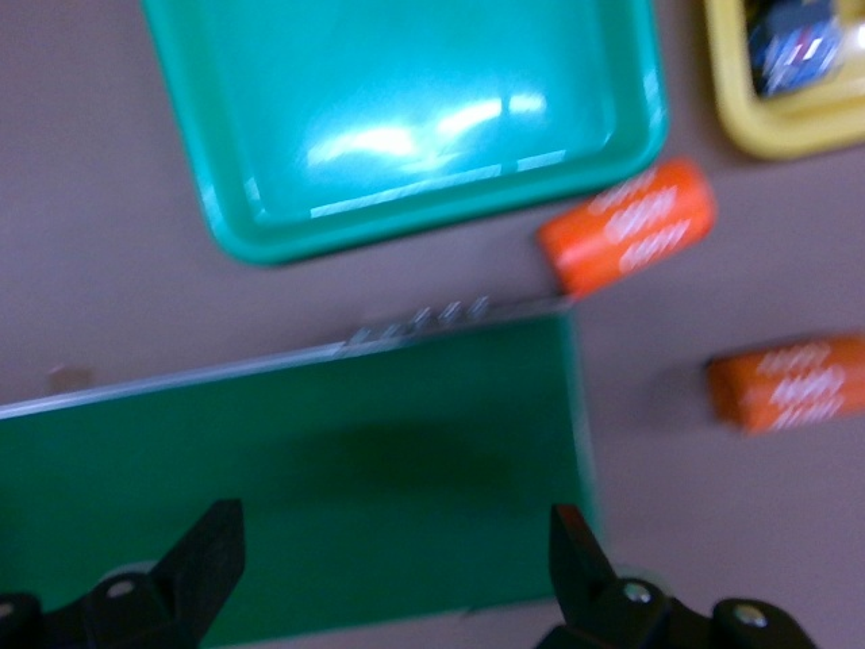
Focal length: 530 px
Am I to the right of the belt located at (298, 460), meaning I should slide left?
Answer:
Yes
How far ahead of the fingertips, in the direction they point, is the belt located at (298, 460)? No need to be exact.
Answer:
Approximately 4 in
